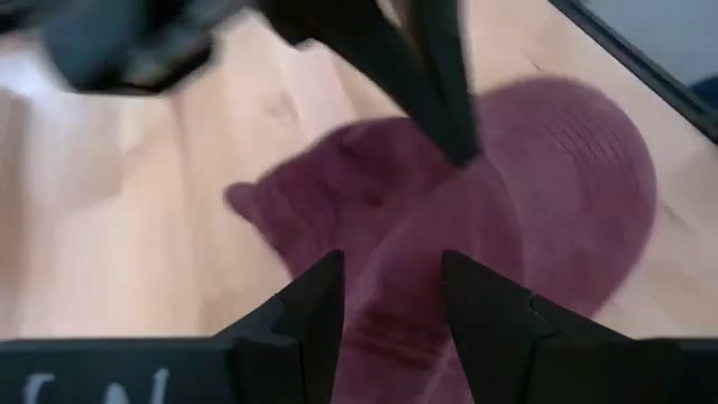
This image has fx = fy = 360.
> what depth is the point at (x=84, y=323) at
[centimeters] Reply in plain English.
From the lens, the point at (x=84, y=323) is about 22.2 cm away.
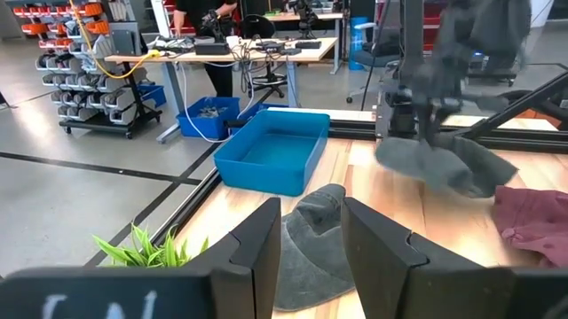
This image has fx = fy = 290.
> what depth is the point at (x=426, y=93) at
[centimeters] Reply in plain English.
From the lens, the point at (x=426, y=93) is about 41.5 cm away.
